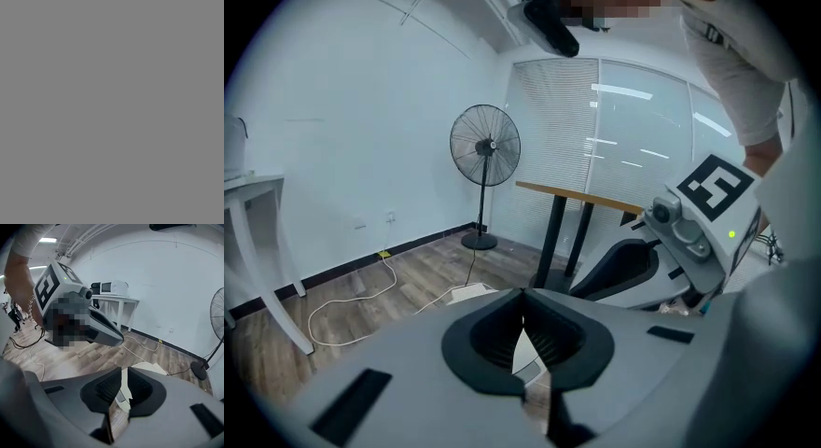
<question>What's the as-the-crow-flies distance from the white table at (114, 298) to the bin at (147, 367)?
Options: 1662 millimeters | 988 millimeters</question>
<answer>988 millimeters</answer>
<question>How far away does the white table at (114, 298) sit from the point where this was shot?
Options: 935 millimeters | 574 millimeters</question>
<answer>935 millimeters</answer>
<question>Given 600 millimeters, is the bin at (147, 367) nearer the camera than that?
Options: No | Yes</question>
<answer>Yes</answer>
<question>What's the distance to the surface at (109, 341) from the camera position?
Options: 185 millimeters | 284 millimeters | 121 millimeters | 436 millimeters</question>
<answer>121 millimeters</answer>
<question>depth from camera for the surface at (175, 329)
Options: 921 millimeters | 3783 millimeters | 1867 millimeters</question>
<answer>921 millimeters</answer>
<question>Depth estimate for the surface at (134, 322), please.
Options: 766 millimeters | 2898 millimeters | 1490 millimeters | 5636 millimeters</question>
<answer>1490 millimeters</answer>
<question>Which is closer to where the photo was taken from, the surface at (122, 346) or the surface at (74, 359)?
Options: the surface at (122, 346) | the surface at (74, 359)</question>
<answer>the surface at (74, 359)</answer>
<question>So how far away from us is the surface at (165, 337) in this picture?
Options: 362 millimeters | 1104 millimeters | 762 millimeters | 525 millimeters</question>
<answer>1104 millimeters</answer>
